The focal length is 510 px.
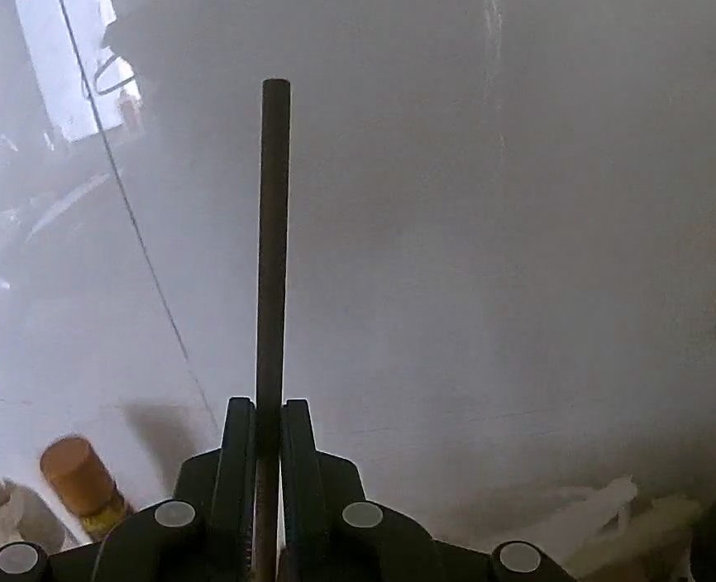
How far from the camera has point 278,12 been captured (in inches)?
5.93

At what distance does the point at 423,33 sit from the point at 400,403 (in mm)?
156

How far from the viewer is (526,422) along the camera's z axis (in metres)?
0.228

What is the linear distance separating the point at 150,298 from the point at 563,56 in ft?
0.638

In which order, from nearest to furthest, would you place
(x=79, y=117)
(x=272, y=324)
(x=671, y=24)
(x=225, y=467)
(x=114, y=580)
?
(x=114, y=580)
(x=225, y=467)
(x=272, y=324)
(x=671, y=24)
(x=79, y=117)

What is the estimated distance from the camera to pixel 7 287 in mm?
223

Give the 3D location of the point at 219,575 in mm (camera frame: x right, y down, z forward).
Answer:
(-19, 43, 66)

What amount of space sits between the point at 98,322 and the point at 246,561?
0.192 metres

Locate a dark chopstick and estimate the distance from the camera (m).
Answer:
[273,235], 0.109 m

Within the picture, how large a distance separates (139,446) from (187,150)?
0.186m

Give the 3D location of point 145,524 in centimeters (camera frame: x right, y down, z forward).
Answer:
(-3.3, 3.8, 7.0)

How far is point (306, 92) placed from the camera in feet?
0.539

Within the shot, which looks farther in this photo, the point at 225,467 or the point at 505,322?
the point at 505,322

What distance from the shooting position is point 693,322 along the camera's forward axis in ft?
0.629

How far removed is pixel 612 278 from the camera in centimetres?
18.7

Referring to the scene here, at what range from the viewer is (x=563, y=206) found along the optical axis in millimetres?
176

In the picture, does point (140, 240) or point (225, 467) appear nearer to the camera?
point (225, 467)

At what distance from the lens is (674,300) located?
188 millimetres
